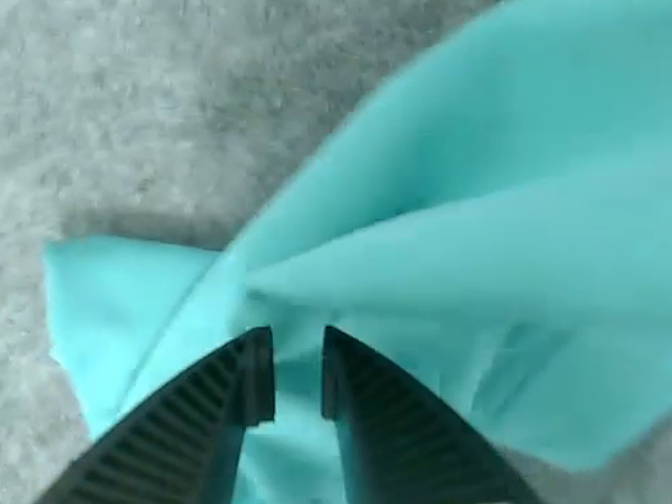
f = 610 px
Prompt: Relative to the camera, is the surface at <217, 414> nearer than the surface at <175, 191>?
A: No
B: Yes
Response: B

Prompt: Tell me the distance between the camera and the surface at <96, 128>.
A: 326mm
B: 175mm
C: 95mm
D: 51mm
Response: B

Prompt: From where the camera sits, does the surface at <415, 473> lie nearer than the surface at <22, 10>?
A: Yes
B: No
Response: A

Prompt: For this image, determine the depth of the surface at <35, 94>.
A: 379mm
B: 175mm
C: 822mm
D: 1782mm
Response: B

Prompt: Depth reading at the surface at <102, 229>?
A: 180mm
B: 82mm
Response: A

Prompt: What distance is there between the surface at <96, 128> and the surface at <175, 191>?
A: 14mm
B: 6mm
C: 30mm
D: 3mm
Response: C

